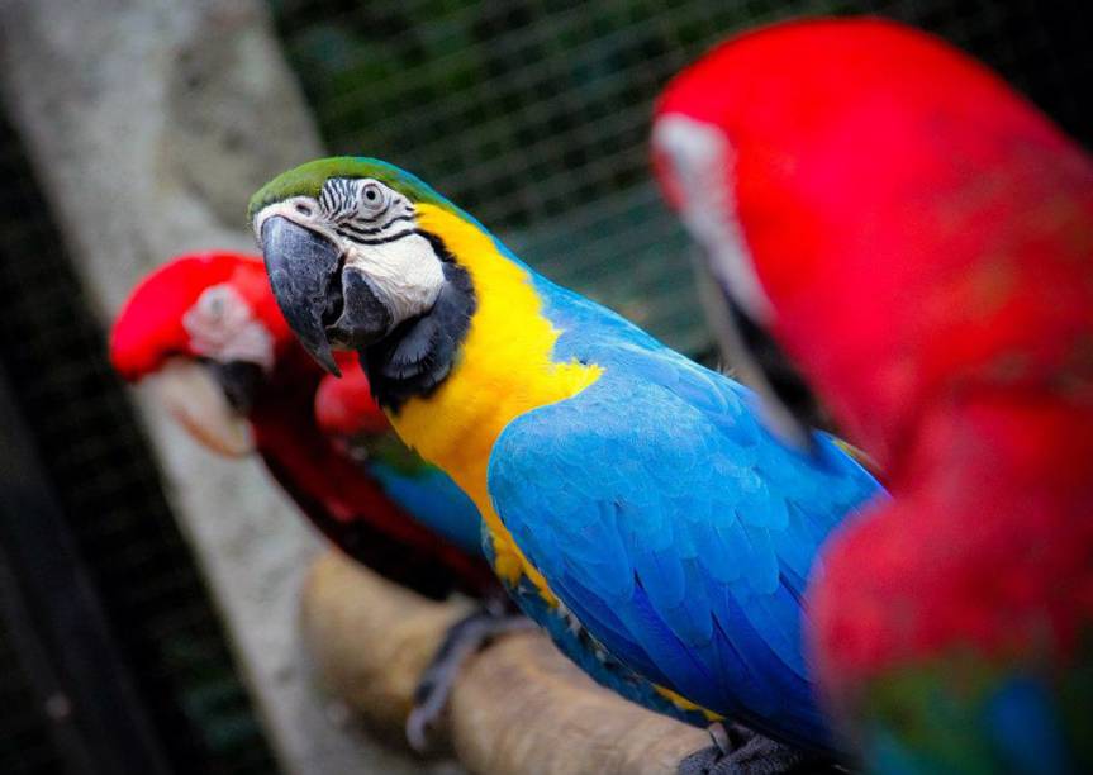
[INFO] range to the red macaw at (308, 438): 1048 mm.
